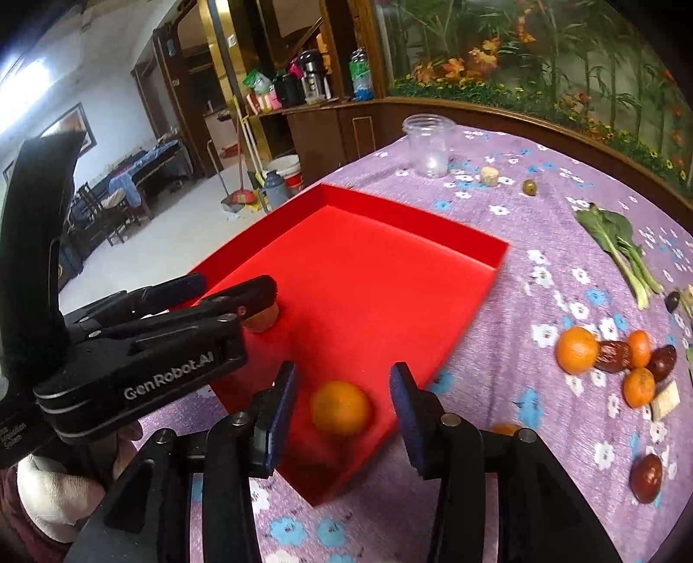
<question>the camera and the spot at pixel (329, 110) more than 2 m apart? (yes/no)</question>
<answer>No</answer>
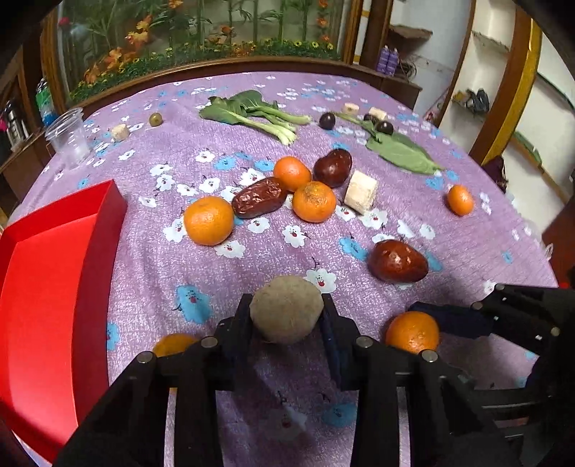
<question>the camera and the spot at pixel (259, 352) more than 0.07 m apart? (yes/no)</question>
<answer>Yes</answer>
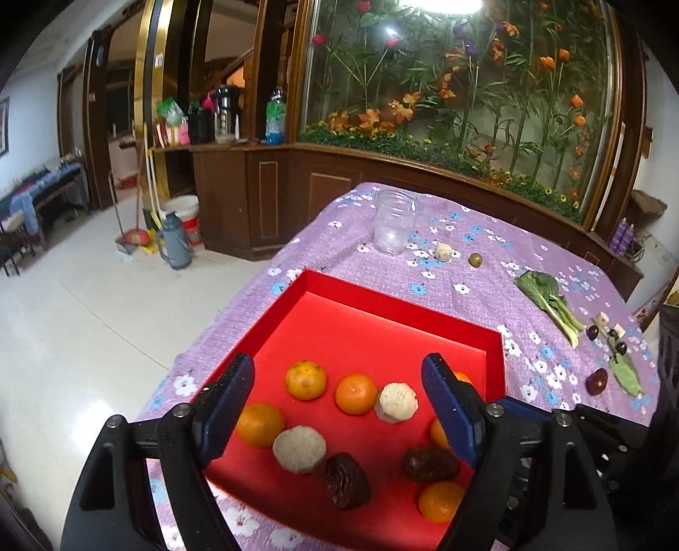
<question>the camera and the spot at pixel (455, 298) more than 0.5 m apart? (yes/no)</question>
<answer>No</answer>
